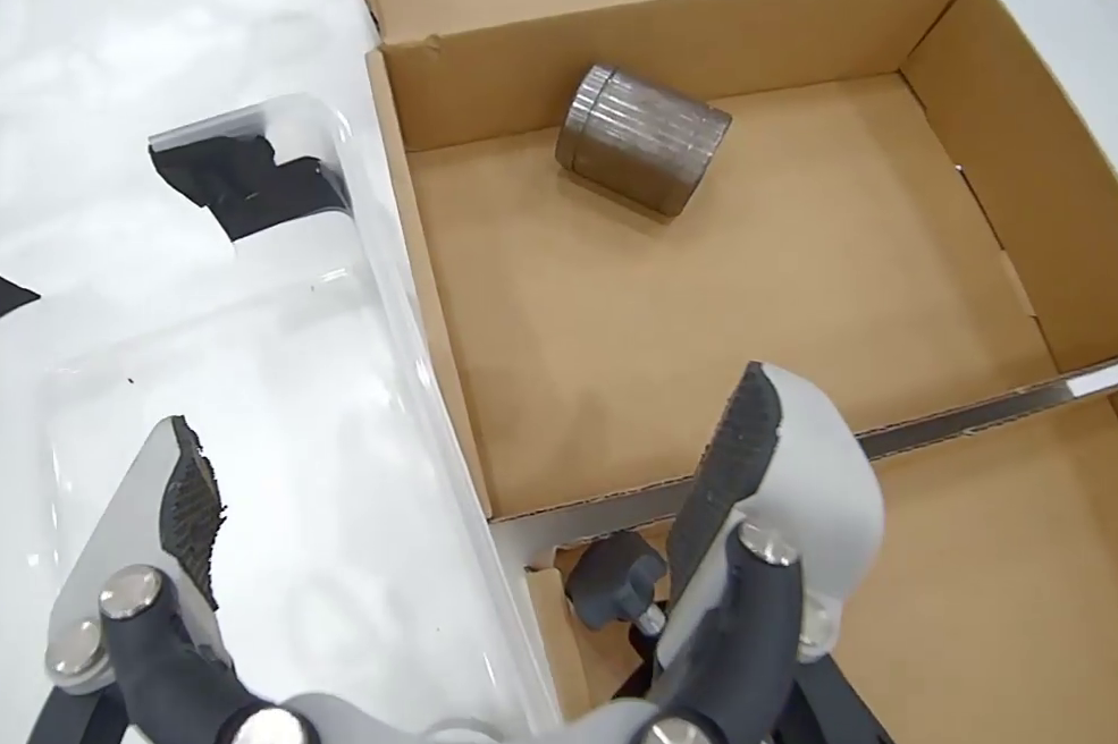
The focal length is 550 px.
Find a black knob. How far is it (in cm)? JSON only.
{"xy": [618, 575], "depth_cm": 15.8}
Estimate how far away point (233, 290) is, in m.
0.277
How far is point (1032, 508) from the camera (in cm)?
23.3
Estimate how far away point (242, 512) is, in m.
0.246
